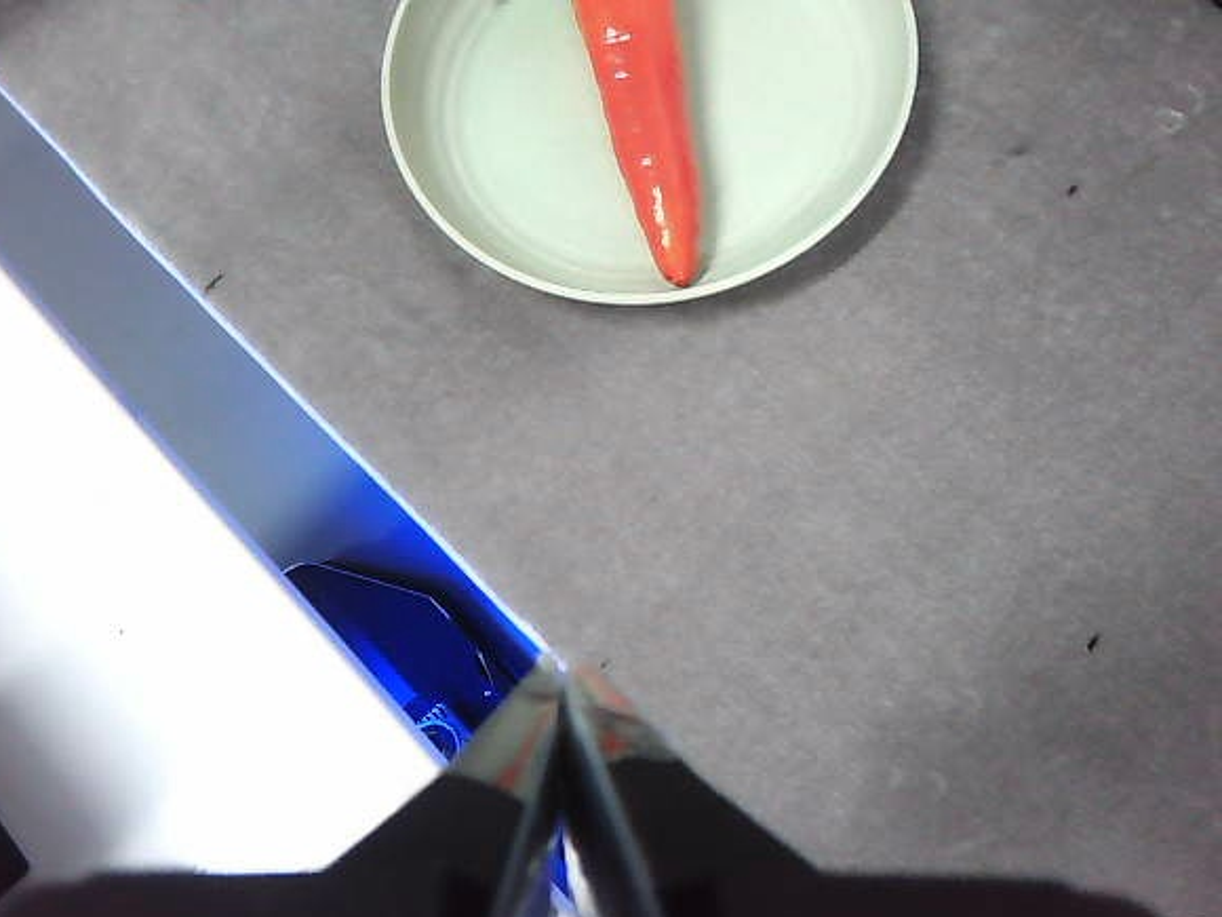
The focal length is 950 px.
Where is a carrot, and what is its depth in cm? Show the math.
Position in the image: (628, 32)
Edge pixels: (613, 145), (690, 133)
Apparent span = √((690 - 613)² + (145 - 133)²) = 78 px
True span ≈ 2.8 cm
Distance = focal length × true span / apparent span = 950 × 2.8 / 78 = 34.1 cm
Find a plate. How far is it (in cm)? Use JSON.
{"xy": [797, 83], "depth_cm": 36.9}
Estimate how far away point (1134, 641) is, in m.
0.308
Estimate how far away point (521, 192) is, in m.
0.374
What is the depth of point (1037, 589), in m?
0.315
